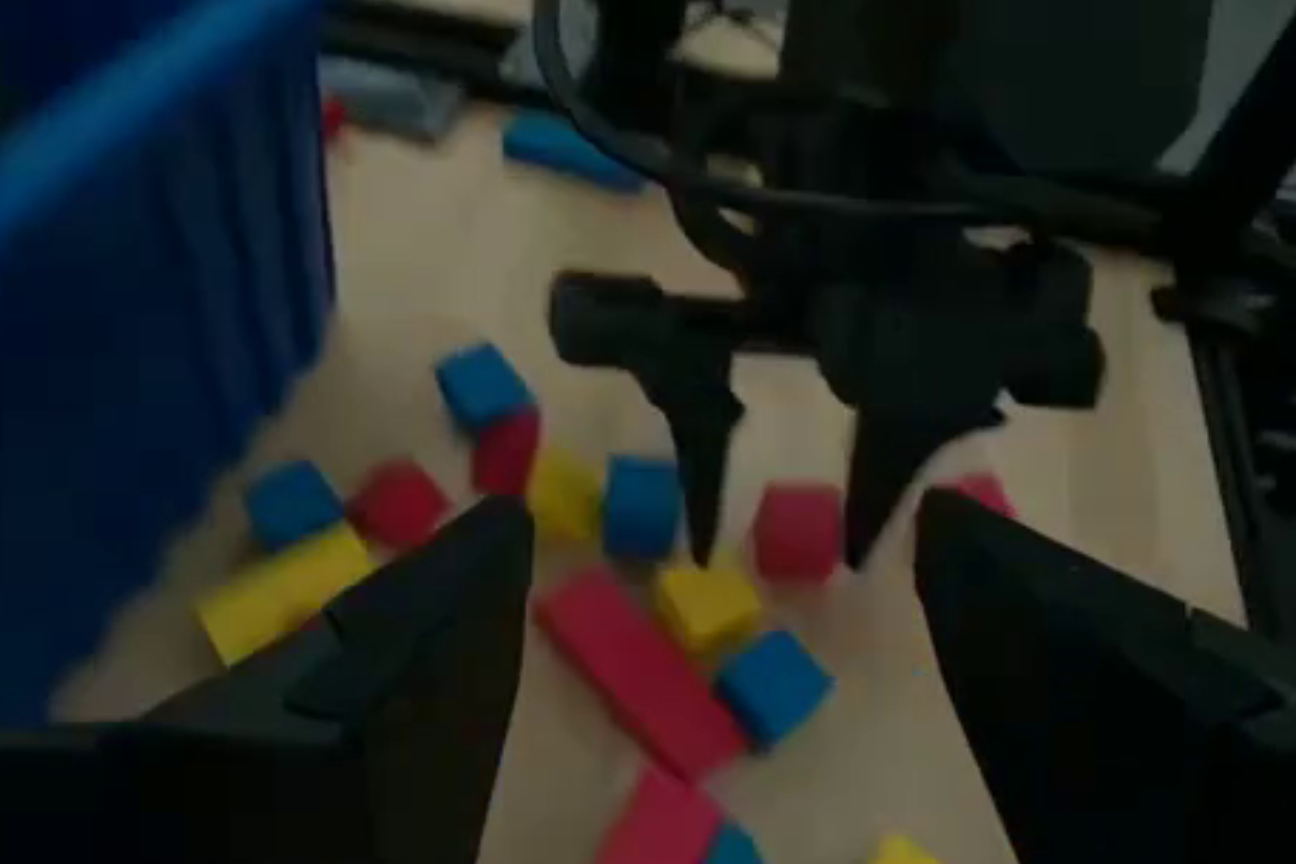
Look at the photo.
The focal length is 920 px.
Question: If the yellow block at 288,584 is handed over to where the blue block at 774,683 sits, which way does it travel in the image, left or right?
Answer: right

Question: Suppose this photo were printed on window glass so it reads correctly from indoors. Seen from indoors, is the yellow block at 288,584 to the right or left of the red block at 669,709?
Answer: left

